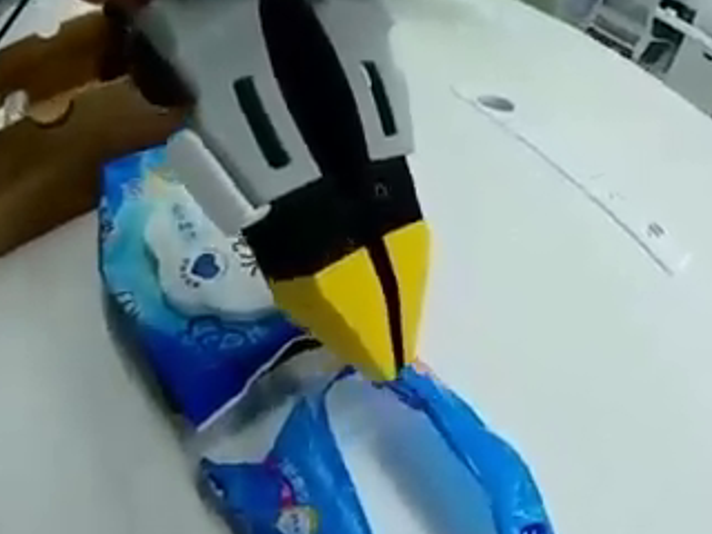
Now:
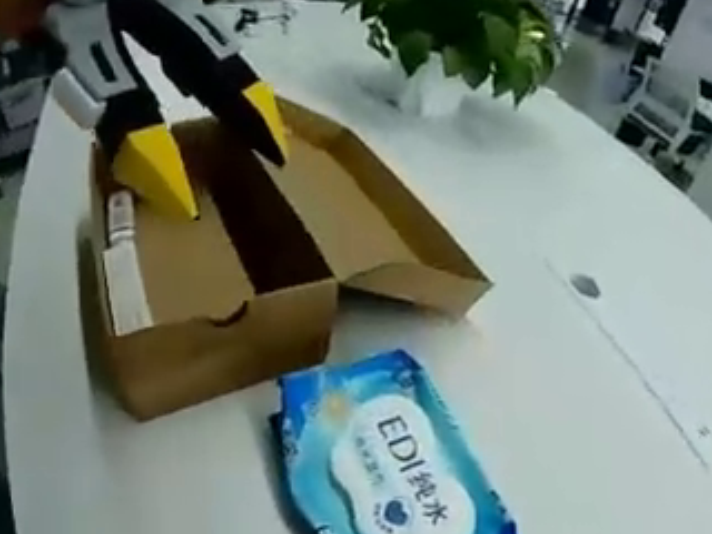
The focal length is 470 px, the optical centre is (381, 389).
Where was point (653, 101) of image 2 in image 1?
[611, 12]
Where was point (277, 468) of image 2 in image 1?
[109, 267]
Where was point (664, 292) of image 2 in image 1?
[598, 118]
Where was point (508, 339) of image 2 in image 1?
hidden
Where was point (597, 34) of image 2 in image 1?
out of view
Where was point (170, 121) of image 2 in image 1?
hidden
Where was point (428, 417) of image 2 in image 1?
hidden
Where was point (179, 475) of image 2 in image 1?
[18, 292]
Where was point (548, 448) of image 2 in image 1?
[439, 227]
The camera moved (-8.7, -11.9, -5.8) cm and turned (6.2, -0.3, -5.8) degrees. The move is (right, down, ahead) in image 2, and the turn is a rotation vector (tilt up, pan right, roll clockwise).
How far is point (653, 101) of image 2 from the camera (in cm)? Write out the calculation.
Match in image 1: (611, 12)
Lens distortion: too large to triangulate
Depth by eye ≈ 236.5 cm
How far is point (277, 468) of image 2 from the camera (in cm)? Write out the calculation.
Match in image 1: (109, 267)
Lens distortion: too large to triangulate
Depth by eye ≈ 31.4 cm
